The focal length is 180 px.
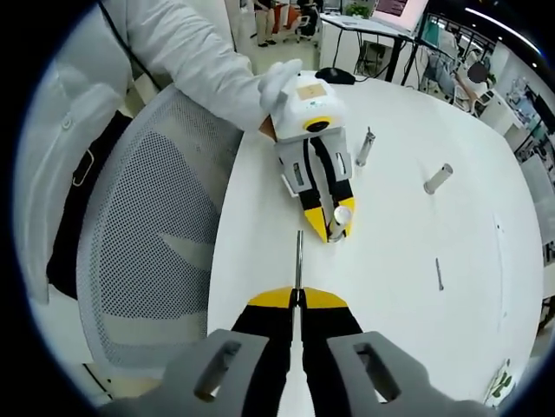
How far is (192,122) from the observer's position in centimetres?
23.3

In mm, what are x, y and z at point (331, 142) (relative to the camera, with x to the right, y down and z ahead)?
(48, -78, 199)

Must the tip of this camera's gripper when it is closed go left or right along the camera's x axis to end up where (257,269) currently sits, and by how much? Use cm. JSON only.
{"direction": "left", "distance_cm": 4.4}

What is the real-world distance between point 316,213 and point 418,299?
192mm

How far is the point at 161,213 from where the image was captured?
198mm

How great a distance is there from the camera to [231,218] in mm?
247

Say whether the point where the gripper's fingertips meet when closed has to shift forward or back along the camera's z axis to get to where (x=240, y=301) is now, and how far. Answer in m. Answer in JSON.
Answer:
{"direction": "forward", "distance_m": 0.075}

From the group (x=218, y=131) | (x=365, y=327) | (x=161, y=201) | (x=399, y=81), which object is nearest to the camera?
(x=365, y=327)

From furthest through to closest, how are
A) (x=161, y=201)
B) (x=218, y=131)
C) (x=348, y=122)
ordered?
(x=348, y=122) → (x=218, y=131) → (x=161, y=201)

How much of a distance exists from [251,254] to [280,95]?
0.185m

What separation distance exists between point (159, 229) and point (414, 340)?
1.243 feet

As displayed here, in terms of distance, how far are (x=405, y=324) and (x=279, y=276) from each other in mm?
187

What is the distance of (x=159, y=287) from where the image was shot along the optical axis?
178 millimetres

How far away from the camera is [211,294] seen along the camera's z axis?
20.5cm

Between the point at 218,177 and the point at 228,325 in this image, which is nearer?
the point at 228,325

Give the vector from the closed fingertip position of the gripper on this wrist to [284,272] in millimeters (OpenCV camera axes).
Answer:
(-10, 16, 90)

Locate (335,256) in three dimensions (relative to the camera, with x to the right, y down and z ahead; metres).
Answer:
(0.057, 0.060, 0.220)

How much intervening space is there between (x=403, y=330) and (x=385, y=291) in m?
0.069

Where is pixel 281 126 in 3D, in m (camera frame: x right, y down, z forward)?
(-0.008, -0.076, 0.157)

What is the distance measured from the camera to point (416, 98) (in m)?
0.383

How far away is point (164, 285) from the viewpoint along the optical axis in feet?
0.610

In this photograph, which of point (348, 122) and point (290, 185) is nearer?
point (290, 185)

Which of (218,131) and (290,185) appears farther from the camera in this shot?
(218,131)

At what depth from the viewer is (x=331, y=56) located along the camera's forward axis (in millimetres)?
1377

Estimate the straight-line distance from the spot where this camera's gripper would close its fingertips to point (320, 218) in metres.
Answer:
0.102

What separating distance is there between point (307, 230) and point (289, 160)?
0.304 feet

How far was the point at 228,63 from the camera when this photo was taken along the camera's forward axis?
0.581 ft
